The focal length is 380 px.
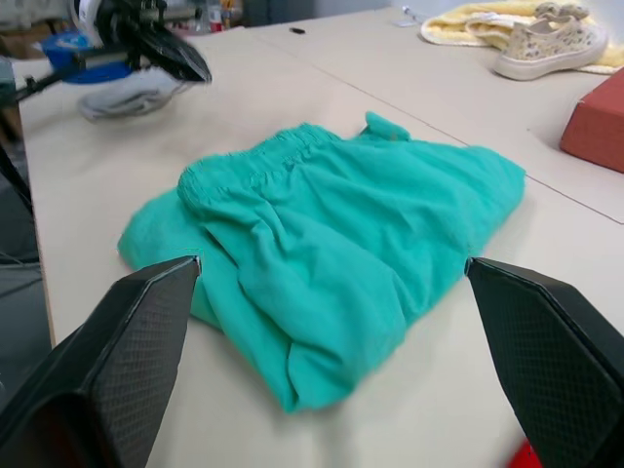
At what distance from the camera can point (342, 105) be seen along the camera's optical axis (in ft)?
1.503

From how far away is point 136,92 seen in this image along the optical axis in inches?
18.16

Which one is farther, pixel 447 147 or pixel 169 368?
pixel 447 147

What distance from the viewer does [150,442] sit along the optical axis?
0.070 meters

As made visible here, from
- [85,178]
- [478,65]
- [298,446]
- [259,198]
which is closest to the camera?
[298,446]

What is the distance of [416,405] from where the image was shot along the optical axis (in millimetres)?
183

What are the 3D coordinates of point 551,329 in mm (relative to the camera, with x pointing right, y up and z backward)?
(43, -18, -68)

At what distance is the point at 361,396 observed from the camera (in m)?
0.186

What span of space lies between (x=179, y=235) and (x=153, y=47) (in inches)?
6.42

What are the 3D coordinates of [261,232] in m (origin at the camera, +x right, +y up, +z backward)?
(-0.028, -0.001, -0.216)

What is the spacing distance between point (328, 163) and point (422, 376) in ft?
0.511

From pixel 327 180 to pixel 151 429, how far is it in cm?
20.4

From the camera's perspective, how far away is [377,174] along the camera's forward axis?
0.267 meters

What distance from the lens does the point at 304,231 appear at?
219 millimetres

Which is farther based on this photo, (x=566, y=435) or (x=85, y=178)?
(x=85, y=178)

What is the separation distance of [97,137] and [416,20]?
2.220ft

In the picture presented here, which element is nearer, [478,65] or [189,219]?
[189,219]

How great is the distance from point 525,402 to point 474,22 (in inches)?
29.34

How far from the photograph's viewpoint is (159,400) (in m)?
0.075

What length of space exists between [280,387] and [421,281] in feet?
0.307

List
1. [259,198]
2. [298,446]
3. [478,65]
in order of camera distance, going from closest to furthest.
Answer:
[298,446] < [259,198] < [478,65]

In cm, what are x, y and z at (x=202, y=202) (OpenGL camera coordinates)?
(-6.8, 1.8, -23.7)

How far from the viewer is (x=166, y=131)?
41.3 cm
